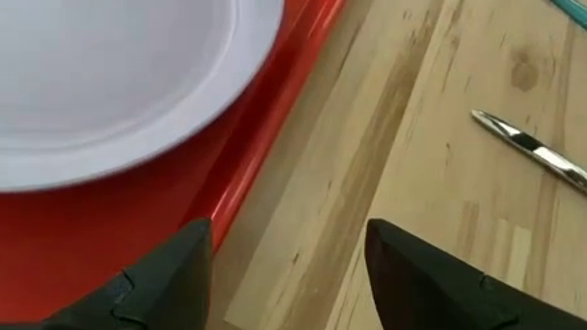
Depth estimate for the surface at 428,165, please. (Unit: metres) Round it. ~0.25 m
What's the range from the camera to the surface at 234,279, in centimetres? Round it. ~20 cm
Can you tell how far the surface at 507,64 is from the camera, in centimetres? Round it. ~29 cm
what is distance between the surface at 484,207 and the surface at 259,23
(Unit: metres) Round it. ~0.16 m
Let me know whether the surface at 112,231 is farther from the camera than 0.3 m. No
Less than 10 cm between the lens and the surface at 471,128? No
